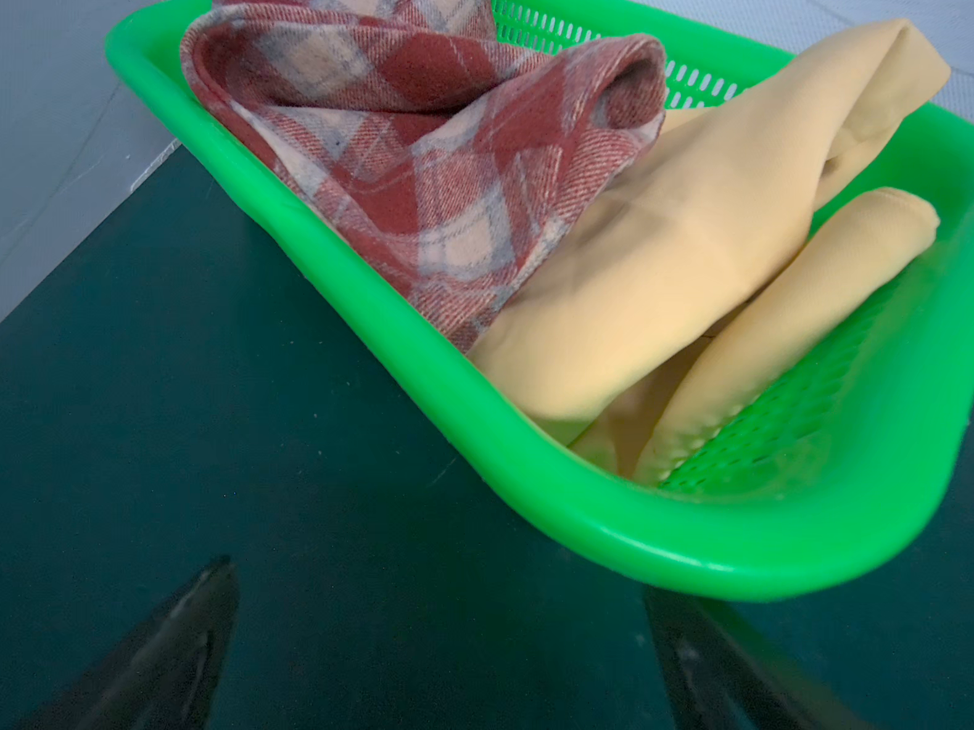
Does reaching the green basket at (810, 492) mean moving the hand left or right? Tell me briefly.
Easy: right.
How far are the tips of the gripper jaws from the cloth at (448, 140)? Tell me briefly.
7.6 inches away.
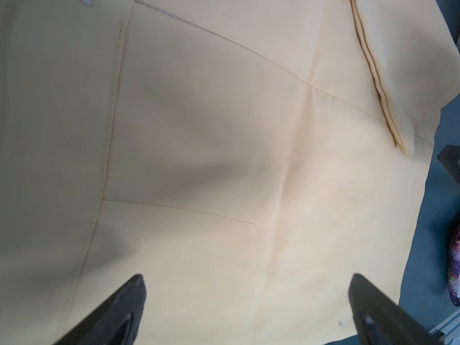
Does reaching the cloth at (184, 150) mean moving the hand left or right? Tell me briefly.
Easy: left.
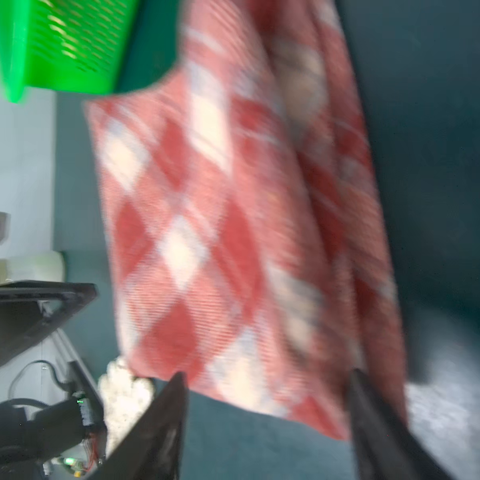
Does reaching the green basket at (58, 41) mean moving the hand left or right? Tell me briefly.
Easy: left.
